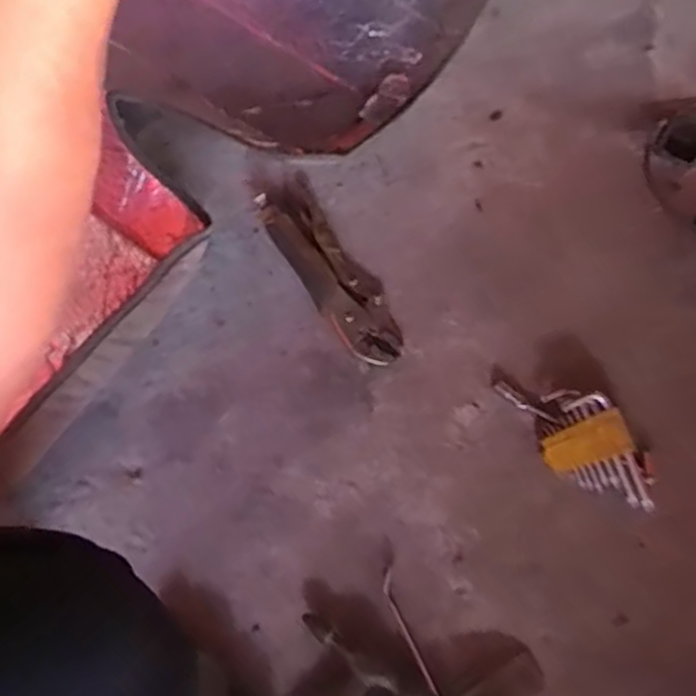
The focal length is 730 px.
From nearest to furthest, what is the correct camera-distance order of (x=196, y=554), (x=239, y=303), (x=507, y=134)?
(x=196, y=554) → (x=239, y=303) → (x=507, y=134)

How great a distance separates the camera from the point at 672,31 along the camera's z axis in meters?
0.839

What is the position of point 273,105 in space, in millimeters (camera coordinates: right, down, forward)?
(-80, -261, 782)

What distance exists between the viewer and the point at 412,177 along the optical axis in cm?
78.1

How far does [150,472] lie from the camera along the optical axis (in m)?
0.675

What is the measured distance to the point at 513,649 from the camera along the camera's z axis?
60.4cm

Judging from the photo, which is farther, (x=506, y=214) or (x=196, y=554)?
(x=506, y=214)

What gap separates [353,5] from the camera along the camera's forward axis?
83.9 cm

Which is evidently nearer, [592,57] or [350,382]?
[350,382]

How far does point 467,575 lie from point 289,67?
0.567 m

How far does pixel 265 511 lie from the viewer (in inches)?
25.86

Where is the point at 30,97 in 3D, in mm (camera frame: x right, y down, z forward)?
(-109, -86, 250)

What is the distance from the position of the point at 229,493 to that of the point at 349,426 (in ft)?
0.412

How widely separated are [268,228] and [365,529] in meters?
0.313

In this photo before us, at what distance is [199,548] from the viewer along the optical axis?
64.2 cm

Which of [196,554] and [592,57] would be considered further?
[592,57]

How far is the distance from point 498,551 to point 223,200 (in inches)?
17.17

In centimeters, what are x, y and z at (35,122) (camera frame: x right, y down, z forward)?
(-10.9, -7.9, 25.3)

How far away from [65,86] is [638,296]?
0.623 m

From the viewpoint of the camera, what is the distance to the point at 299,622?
617mm

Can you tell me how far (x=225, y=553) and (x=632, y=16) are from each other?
0.748 metres

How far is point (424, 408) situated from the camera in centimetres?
68.7

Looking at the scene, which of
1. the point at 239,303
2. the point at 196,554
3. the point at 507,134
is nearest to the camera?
the point at 196,554
